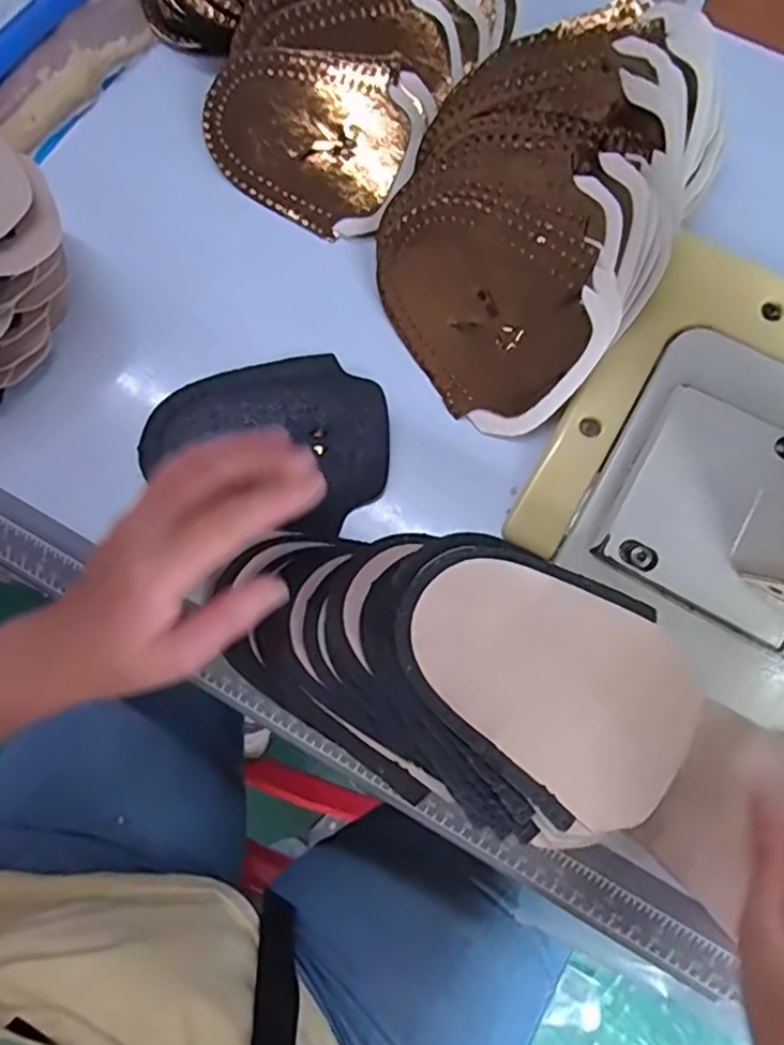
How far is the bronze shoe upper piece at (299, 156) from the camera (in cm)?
39.2
